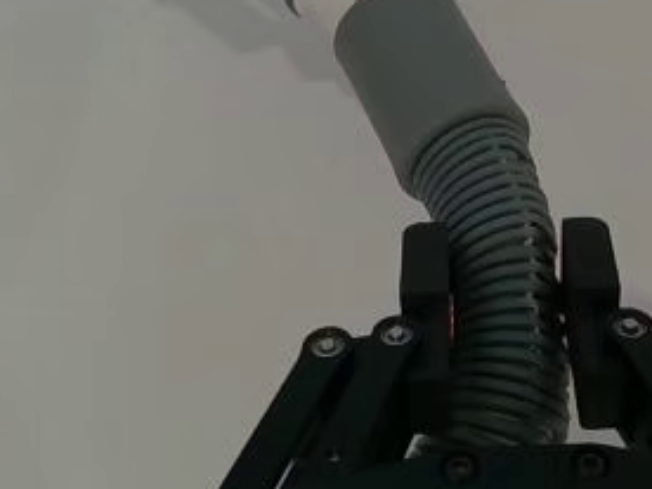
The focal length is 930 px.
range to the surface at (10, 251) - 30.0 cm
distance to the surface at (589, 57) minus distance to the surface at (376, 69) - 16.2 cm
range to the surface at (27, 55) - 35.0 cm
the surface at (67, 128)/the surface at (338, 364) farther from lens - the surface at (67, 128)
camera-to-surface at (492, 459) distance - 11.7 cm
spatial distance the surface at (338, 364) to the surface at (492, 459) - 3.7 cm
